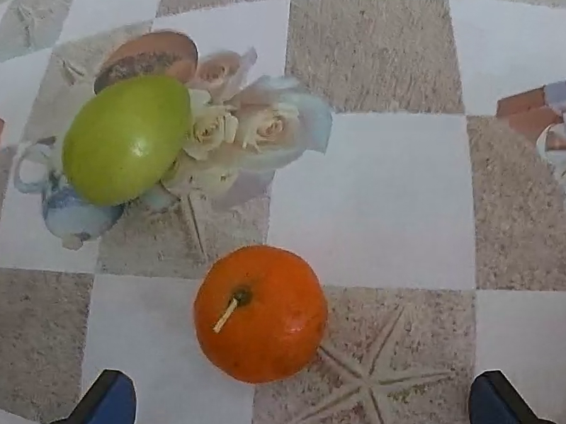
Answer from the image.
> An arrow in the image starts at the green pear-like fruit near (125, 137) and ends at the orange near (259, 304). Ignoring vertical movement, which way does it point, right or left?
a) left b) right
b)
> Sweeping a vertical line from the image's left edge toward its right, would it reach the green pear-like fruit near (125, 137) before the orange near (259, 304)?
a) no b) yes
b)
